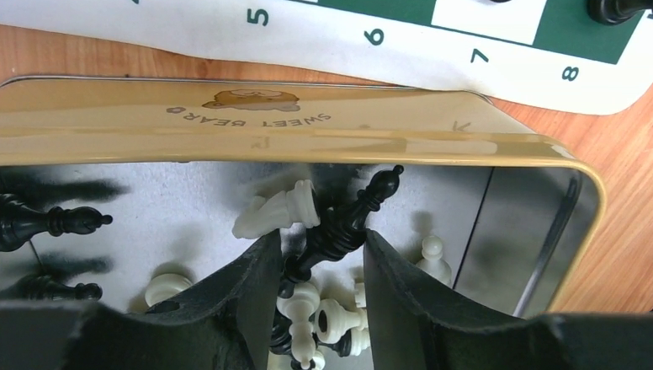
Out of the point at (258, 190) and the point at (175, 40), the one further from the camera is the point at (258, 190).
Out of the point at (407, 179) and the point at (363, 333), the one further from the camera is the point at (363, 333).
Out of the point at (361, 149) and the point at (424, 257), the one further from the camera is the point at (424, 257).
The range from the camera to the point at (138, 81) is 4.6 in.
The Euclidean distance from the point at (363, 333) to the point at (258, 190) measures 3.5 in.
